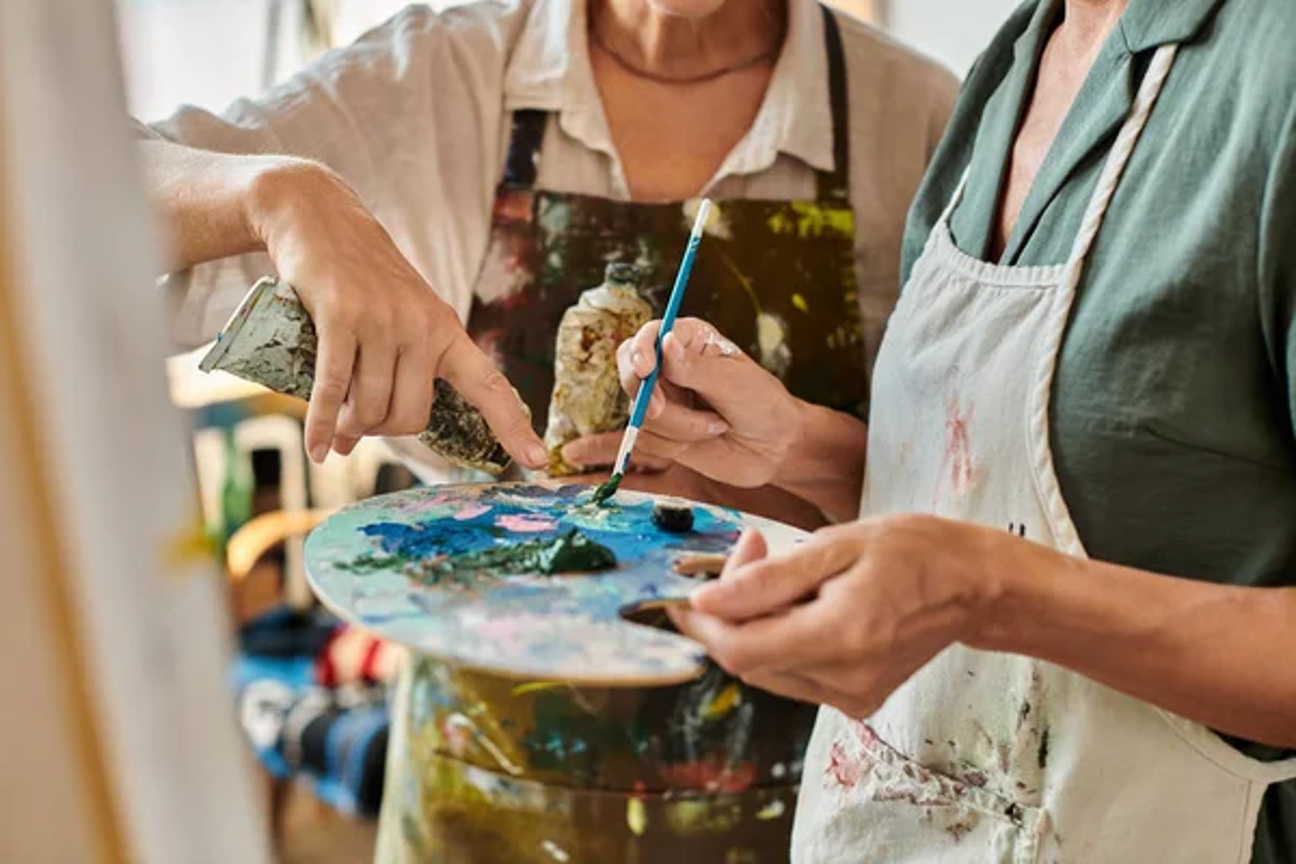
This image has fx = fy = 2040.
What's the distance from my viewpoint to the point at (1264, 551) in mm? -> It's 1108 mm away.
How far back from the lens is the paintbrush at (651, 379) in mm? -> It's about 1291 mm away.
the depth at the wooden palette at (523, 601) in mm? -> It's 1074 mm away.
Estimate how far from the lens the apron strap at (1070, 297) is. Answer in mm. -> Around 1142 mm.
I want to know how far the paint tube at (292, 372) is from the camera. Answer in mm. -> The depth is 1219 mm.
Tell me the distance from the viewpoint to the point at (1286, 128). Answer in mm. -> Approximately 1043 mm.
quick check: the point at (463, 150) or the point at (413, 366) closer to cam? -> The point at (413, 366) is nearer.
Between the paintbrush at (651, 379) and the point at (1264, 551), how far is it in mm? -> Somewhere around 392 mm.
